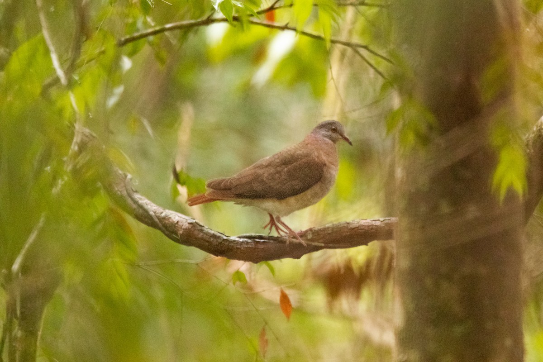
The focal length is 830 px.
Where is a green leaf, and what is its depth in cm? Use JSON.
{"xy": [510, 171], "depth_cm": 97.7}
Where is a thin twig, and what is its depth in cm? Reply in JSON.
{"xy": [238, 20], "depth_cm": 114.9}
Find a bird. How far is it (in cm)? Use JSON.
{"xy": [284, 179], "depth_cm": 135.7}
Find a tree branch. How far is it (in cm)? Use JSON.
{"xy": [216, 239], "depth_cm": 120.0}
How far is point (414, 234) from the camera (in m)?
1.102
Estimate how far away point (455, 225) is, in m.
1.090
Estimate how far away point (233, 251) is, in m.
1.211
